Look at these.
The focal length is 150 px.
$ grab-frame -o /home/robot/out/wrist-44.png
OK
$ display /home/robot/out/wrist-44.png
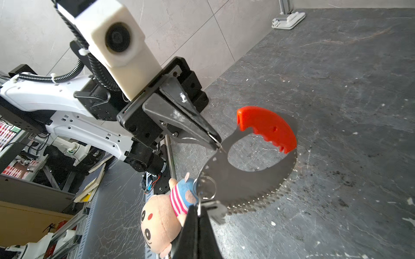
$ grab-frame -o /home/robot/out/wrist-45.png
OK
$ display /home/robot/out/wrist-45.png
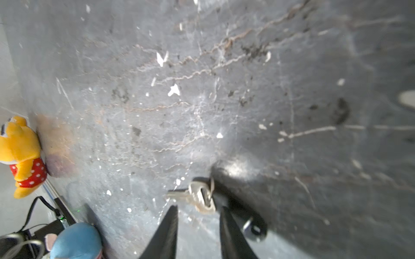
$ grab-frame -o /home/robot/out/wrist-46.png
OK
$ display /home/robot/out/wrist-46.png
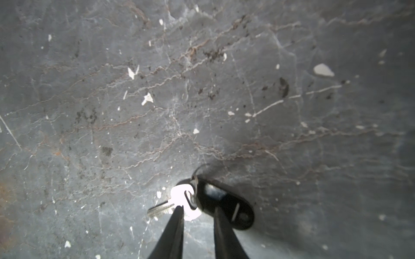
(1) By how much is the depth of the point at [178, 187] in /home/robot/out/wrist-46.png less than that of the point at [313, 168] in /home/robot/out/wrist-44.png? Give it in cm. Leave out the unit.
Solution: 16.6
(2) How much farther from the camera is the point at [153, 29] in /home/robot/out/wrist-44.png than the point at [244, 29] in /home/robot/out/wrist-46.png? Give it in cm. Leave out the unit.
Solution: 48.0
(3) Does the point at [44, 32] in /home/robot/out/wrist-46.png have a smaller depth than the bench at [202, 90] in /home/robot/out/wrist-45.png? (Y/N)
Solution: N
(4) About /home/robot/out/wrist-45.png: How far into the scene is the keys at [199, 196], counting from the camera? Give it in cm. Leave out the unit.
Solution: 11.5
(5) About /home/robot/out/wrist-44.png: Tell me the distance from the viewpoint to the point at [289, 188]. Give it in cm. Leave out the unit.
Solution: 28.2
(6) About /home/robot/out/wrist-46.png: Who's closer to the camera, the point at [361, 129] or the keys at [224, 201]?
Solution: point at [361, 129]
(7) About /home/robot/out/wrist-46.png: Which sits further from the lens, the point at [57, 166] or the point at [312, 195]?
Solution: point at [57, 166]
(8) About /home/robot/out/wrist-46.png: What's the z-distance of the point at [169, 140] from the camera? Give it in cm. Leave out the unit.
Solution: 11.1
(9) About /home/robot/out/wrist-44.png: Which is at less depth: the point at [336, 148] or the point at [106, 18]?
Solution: point at [106, 18]
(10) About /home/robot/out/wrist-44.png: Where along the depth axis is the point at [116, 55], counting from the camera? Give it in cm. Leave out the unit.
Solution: 10.9
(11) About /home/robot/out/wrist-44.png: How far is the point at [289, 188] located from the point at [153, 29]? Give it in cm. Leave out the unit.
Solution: 65.5
